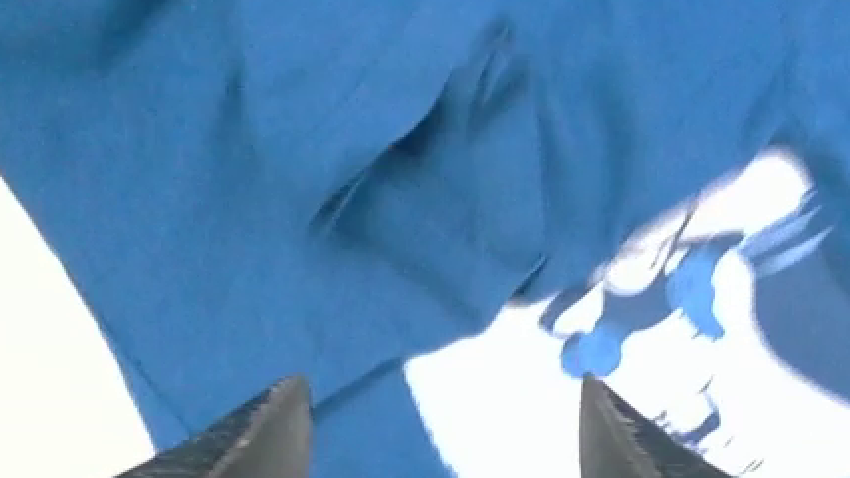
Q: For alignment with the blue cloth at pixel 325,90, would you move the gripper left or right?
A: left
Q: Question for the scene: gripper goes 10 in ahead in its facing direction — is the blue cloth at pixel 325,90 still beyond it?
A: No
